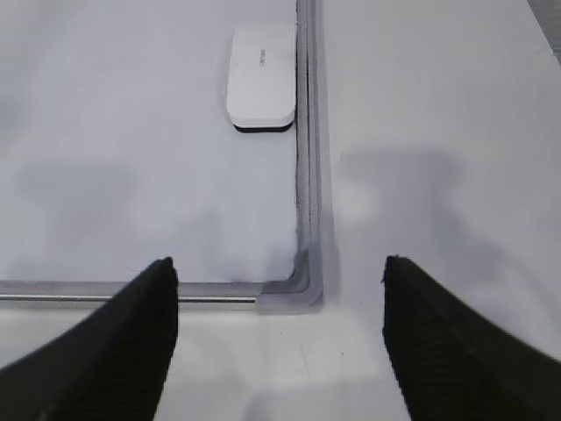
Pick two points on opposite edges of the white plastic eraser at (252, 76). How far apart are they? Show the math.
True size ≈ 6.4 cm
Edge pixels: (229, 76), (295, 76)
Apparent size = 295 - 229 = 66 px
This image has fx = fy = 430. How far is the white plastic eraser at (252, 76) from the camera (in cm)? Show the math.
Distance from the camera = focal length · true size / apparent size = 430 · 6.4 / 66 = 41.7 cm
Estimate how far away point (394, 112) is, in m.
0.412
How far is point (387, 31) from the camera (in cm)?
47.9
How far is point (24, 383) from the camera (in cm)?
6.6
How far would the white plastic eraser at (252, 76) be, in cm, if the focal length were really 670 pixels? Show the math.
Distance from the camera = focal length · true size / apparent size = 670 · 6.4 / 66 = 65.0 cm
